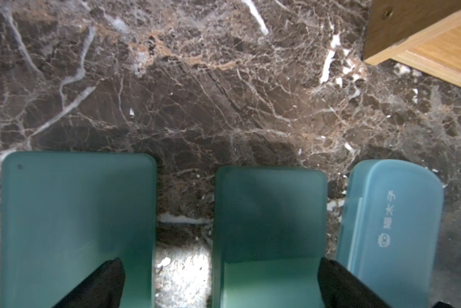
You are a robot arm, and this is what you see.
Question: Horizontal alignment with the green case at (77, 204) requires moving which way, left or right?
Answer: left

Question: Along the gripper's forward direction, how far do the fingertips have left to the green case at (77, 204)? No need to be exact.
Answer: 15 mm

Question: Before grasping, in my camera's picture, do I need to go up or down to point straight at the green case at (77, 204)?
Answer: up

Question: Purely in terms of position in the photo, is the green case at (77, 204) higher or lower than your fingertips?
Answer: higher

